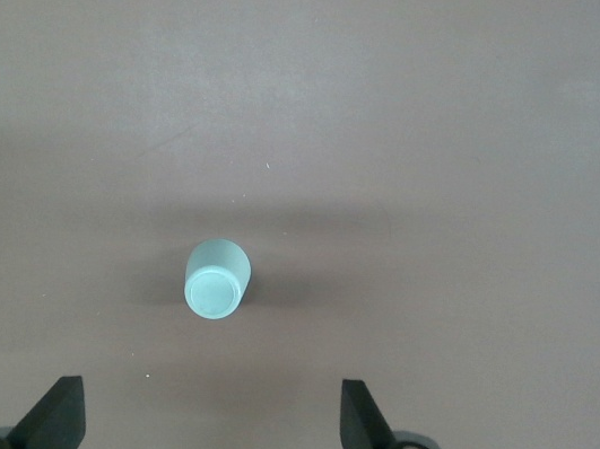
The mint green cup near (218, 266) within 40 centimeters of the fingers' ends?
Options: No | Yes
Yes
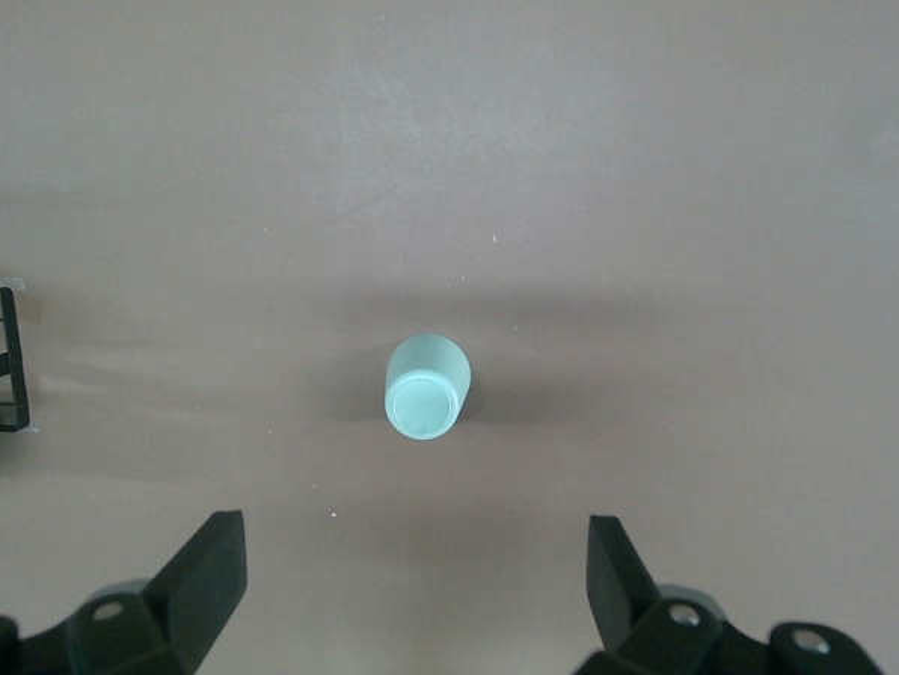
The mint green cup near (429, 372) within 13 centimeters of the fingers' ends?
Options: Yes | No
No
